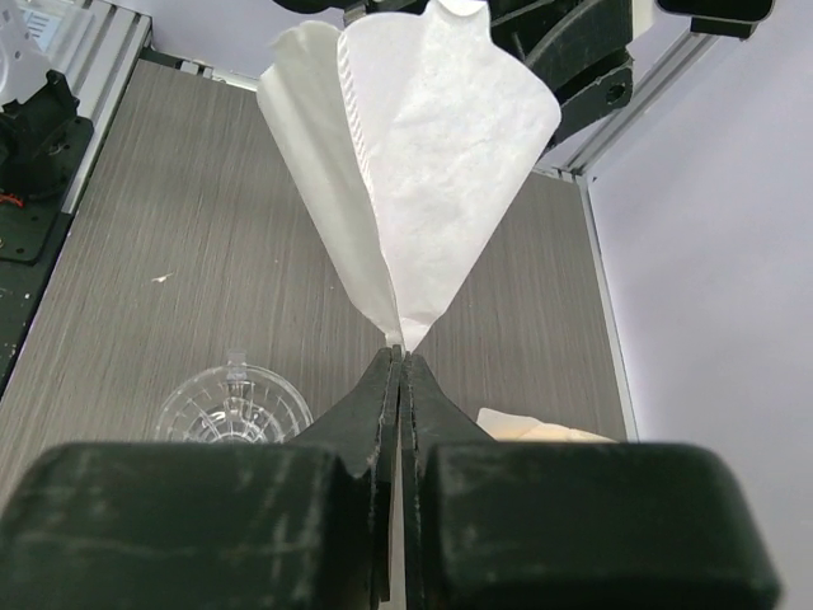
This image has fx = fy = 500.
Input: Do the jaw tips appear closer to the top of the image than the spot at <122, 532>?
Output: Yes.
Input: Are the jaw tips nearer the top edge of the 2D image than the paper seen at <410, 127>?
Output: No.
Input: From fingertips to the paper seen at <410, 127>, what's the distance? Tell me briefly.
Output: The distance from the fingertips to the paper seen at <410, 127> is 7.2 cm.
